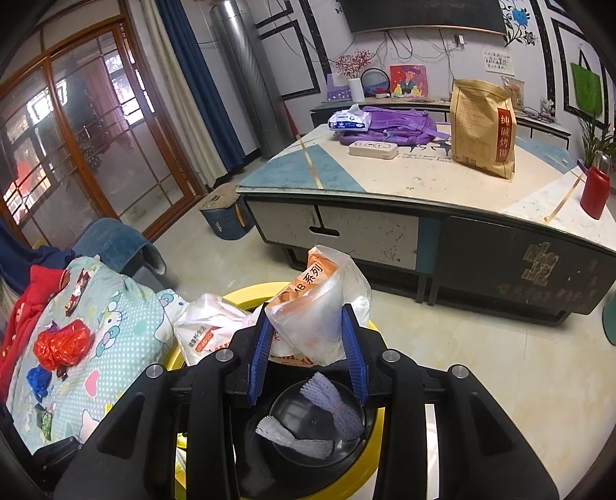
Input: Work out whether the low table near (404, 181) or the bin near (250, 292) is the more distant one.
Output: The low table.
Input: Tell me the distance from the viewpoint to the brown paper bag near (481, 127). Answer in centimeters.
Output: 39.4 centimeters.
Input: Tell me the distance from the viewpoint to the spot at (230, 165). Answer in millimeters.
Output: 2007 millimeters.
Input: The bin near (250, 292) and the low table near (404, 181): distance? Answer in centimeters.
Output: 45.8 centimeters.
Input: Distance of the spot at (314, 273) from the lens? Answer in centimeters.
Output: 11.4 centimeters.
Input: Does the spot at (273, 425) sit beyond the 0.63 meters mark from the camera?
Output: No.
